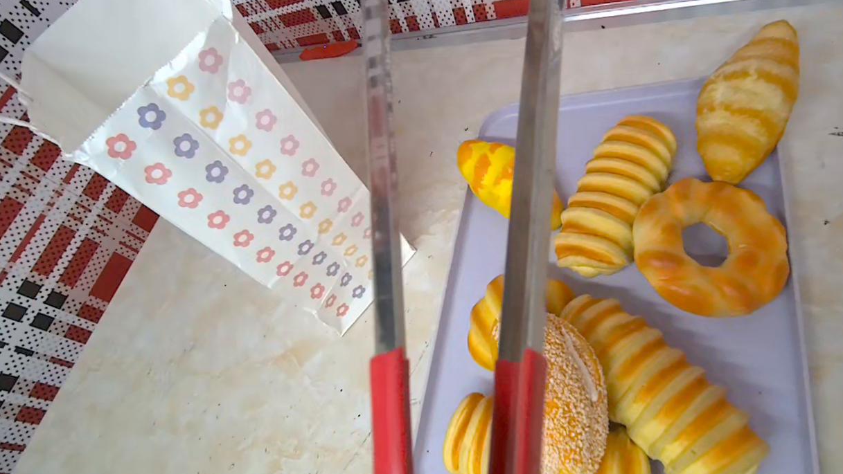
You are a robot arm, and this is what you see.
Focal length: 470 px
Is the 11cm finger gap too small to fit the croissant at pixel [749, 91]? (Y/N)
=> N
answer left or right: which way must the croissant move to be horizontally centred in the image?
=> left
